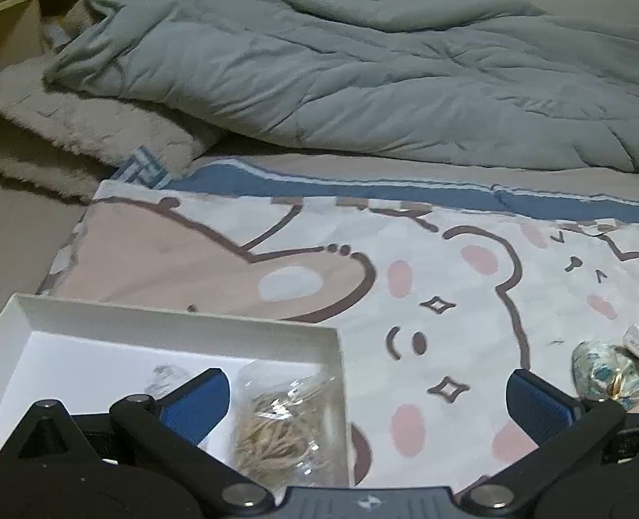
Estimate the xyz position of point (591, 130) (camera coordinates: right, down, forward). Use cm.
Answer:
(52.0, -25.9, 66.7)

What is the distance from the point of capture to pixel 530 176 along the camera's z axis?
659 millimetres

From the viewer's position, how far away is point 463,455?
0.967 ft

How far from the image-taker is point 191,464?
6.7cm

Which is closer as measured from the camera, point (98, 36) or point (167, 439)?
point (167, 439)

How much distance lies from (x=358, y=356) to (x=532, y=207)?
37.7cm

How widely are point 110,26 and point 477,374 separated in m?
0.63

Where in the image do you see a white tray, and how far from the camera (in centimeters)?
(178,321), 34.1 centimeters

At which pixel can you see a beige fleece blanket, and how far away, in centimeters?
(71, 140), 51.2 centimeters

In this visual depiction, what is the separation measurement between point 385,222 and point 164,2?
481 mm

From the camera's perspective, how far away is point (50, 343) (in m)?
0.35

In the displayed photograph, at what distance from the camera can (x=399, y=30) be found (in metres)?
0.83

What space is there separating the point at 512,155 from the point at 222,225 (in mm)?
507

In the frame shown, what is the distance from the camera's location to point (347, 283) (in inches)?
17.12

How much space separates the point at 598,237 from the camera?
0.51m

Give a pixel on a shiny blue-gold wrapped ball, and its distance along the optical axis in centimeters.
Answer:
(606, 374), 32.2 centimeters

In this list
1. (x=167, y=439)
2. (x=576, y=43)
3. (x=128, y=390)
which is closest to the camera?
(x=167, y=439)

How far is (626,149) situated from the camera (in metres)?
0.68

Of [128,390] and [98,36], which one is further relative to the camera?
[98,36]

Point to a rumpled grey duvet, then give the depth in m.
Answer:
(397, 72), 0.683 m

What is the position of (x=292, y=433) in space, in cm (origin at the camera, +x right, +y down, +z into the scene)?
(-2.1, 12.0, 27.7)
